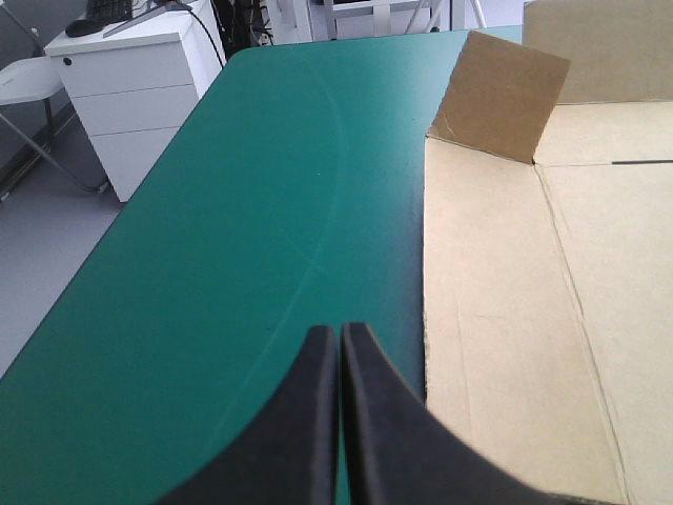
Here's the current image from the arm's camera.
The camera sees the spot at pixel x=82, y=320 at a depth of 0.386 m.
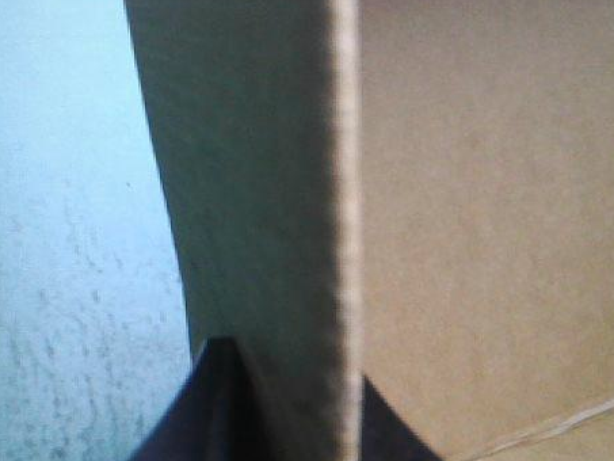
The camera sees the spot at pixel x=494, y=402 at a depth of 0.235 m.
